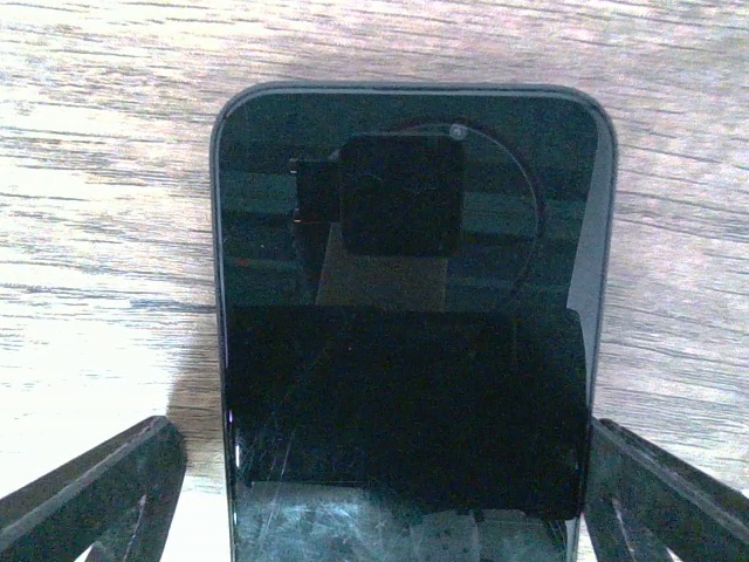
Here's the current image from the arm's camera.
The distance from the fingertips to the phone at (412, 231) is 4.6 cm.
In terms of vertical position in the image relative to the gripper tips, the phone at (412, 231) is further up.
